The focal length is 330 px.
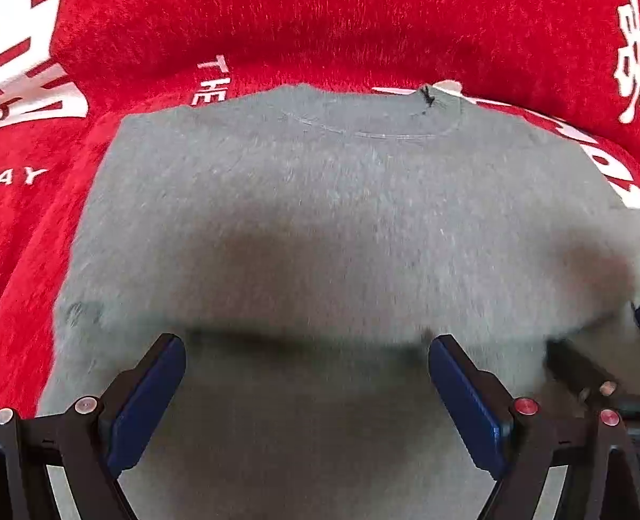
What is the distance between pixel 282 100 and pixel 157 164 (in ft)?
0.390

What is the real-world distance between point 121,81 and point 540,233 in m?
0.421

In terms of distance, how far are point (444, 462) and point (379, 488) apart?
2.9 cm

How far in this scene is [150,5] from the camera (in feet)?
0.655

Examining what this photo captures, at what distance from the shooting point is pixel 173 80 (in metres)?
0.288

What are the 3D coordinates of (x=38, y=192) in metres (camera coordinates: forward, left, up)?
(0.215, 0.260, 0.059)

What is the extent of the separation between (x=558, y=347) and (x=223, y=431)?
0.533ft

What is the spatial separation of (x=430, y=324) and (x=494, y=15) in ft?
0.957

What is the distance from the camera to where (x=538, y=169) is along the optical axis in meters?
0.221

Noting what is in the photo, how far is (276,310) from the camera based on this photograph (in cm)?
14.2

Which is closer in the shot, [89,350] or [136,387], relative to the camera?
[136,387]

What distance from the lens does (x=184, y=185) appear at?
0.181 m

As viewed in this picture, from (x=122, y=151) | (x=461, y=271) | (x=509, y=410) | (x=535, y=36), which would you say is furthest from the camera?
(x=535, y=36)

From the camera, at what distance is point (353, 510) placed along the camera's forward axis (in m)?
0.097

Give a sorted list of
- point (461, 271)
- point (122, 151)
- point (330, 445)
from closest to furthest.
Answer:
point (330, 445) < point (461, 271) < point (122, 151)

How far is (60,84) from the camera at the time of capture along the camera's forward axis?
260 millimetres

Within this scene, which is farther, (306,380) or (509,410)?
(306,380)

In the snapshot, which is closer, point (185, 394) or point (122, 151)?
point (185, 394)

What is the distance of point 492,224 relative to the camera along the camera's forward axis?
18.2 centimetres

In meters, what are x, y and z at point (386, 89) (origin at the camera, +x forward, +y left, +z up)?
(0.300, -0.070, 0.174)

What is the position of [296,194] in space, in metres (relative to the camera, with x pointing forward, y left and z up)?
(0.184, 0.014, 0.037)

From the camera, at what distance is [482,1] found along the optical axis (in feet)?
0.672

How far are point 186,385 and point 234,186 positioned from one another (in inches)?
4.54
